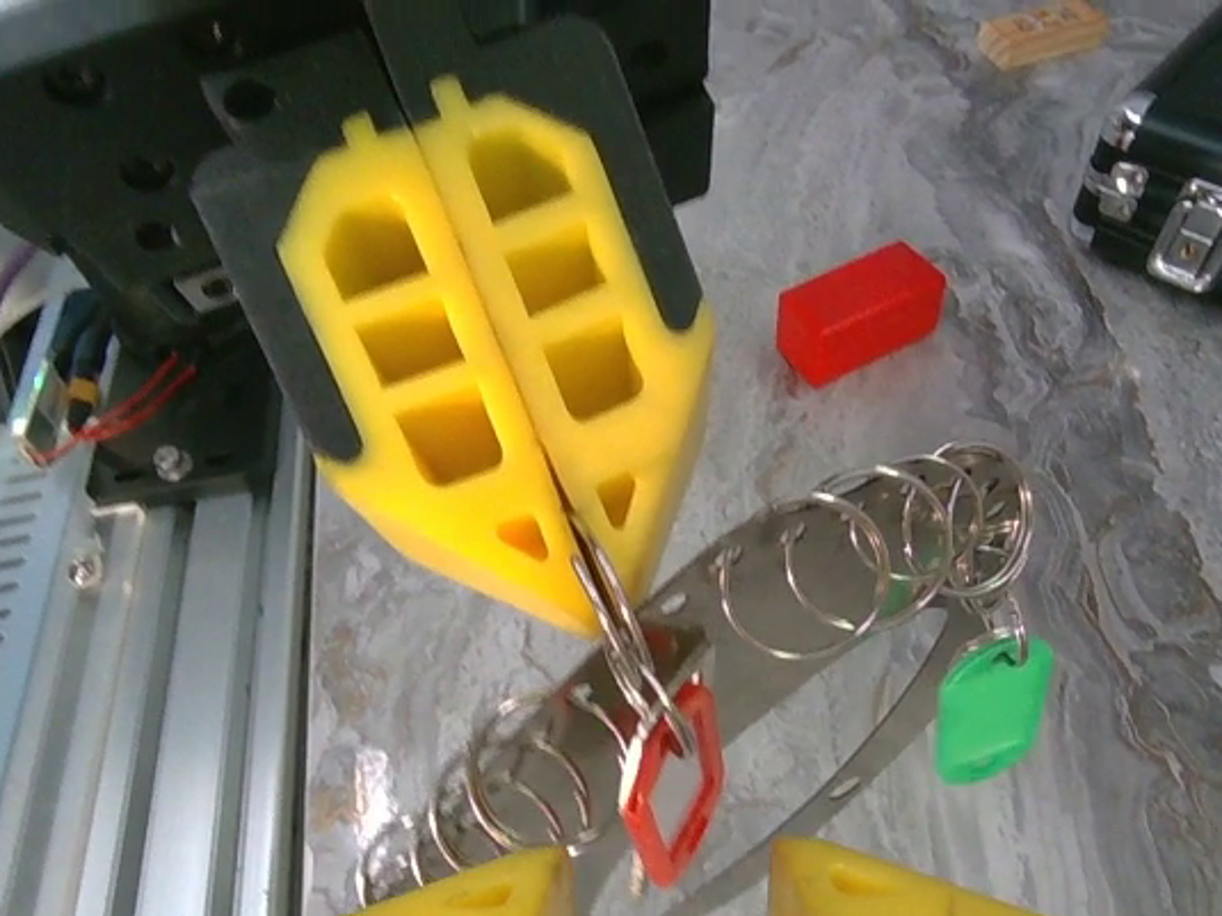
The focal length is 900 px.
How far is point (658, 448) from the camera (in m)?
0.11
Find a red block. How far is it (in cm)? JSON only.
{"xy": [871, 307], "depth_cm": 33.7}
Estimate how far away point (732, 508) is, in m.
0.33
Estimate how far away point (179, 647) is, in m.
0.31
